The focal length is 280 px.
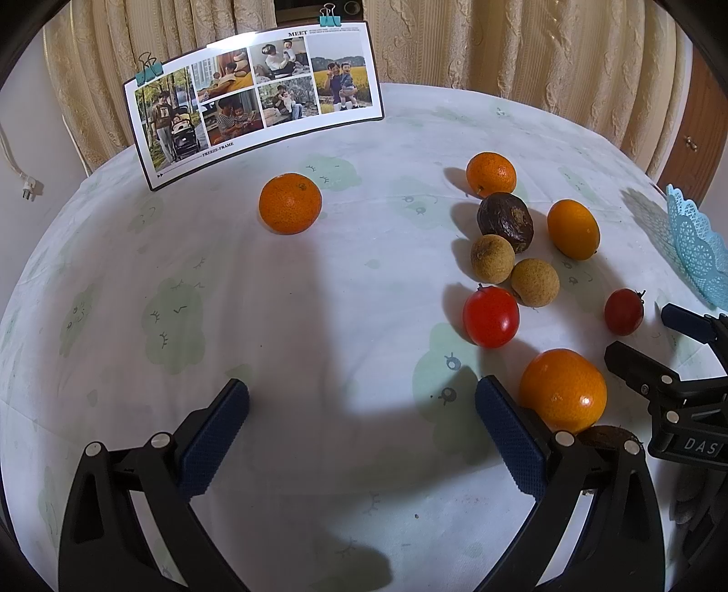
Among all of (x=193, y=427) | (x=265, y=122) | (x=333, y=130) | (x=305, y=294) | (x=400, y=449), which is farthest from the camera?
(x=333, y=130)

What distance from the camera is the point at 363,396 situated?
11.2cm

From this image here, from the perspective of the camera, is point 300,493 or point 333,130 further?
point 333,130

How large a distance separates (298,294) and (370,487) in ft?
0.321

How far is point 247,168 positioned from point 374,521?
28.3 cm

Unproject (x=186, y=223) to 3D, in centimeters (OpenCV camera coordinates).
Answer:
(-14.0, -6.2, 18.7)

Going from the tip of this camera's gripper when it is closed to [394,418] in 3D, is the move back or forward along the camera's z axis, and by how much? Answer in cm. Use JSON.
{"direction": "back", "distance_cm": 2.4}

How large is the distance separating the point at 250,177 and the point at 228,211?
51 millimetres

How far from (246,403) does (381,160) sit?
0.713 ft

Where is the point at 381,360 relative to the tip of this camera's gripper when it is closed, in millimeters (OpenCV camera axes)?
(9, -8, -9)

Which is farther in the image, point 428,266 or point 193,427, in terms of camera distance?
point 428,266

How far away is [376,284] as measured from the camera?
146mm

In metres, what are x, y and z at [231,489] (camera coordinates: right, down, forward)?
(-0.053, 0.078, 0.087)

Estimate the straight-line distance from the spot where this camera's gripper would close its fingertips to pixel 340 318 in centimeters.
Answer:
2.8

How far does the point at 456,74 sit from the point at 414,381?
63.6 centimetres

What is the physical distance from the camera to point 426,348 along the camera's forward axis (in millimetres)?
124

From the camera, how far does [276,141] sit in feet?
0.881

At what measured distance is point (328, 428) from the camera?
0.104m

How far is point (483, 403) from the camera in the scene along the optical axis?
0.099 m

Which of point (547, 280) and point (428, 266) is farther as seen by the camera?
point (428, 266)

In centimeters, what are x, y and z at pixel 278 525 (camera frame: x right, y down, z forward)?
(-3.2, 8.7, 7.9)

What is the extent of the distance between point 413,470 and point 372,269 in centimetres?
10.2

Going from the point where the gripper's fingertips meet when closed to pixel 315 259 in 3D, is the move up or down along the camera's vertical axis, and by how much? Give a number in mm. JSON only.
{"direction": "up", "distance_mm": 58}

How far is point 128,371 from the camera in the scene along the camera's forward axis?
114 mm

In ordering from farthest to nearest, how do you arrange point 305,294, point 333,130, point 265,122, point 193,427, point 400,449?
point 333,130 > point 265,122 > point 305,294 > point 400,449 > point 193,427

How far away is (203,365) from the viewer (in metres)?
0.119

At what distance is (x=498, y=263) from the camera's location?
0.132 meters
